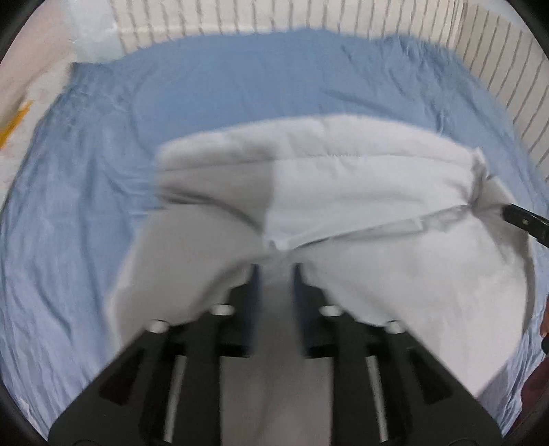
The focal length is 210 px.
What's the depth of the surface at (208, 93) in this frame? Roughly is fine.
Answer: Roughly 38 centimeters
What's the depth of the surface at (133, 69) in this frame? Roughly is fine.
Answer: Roughly 49 centimeters
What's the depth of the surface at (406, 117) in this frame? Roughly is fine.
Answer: Roughly 37 centimeters
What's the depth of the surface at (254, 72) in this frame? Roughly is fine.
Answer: Roughly 42 centimeters
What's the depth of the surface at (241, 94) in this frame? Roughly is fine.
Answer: Roughly 38 centimeters
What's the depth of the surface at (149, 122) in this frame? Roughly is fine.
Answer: Roughly 34 centimeters
